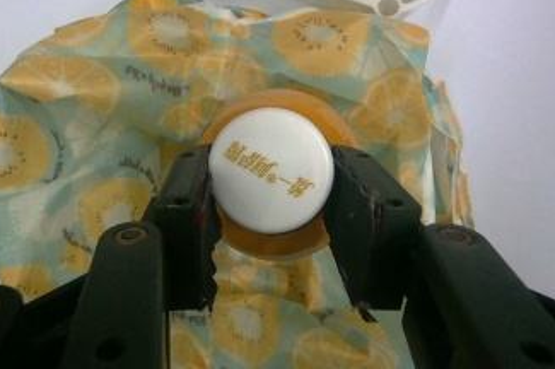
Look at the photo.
How wide do my fingers need to spread to hold the white cap in cm? Just the number.
Answer:
3.0
Say which is nearer to the lens: the white cap or the citrus-print cloth.
Answer:
white cap
